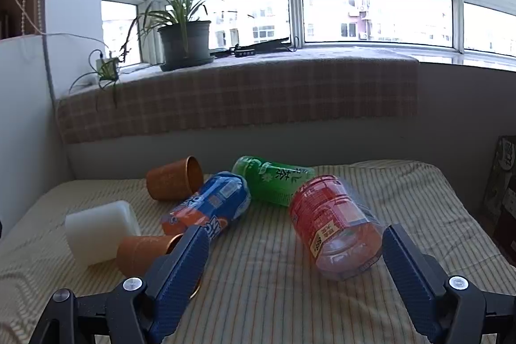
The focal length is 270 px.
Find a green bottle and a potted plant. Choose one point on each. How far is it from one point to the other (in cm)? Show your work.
Green bottle: at (274, 183), depth ≈ 37.5 cm
Potted plant: at (186, 37), depth ≈ 57.9 cm
Offset in the image plane ≈ 39.9 cm
Depth offset = 57.9 - 37.5 = 20.4 cm
Distance = sqrt(offset in the image plane^2 + depth offset^2) = sqrt(39.9^2 + 20.4^2) = 44.8 cm
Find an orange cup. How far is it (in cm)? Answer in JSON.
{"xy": [173, 181], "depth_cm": 38.8}
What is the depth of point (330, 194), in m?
0.28
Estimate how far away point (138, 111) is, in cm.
54.9
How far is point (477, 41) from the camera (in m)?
1.21
